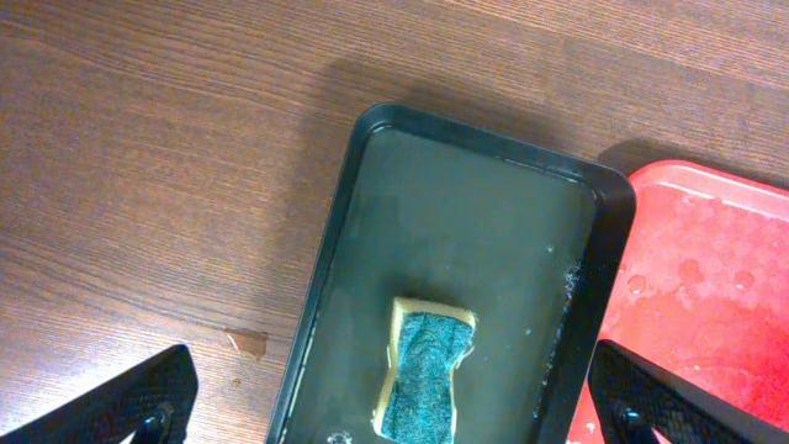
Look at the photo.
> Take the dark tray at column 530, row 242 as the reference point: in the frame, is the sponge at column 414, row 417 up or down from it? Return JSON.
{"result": "down"}
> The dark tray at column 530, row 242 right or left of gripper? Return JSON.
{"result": "right"}
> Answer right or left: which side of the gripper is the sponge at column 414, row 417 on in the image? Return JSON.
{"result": "right"}
